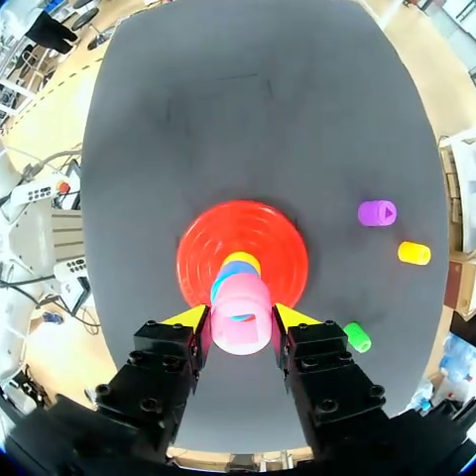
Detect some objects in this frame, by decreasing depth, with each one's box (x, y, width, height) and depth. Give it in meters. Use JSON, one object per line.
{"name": "red plate", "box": [177, 200, 131, 107], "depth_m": 0.249}
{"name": "yellow cup", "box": [398, 241, 33, 25], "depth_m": 0.248}
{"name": "green cup", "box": [343, 321, 29, 32], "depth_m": 0.236}
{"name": "yellow cup", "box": [221, 251, 40, 24], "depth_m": 0.235}
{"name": "purple cup", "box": [358, 200, 39, 27], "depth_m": 0.225}

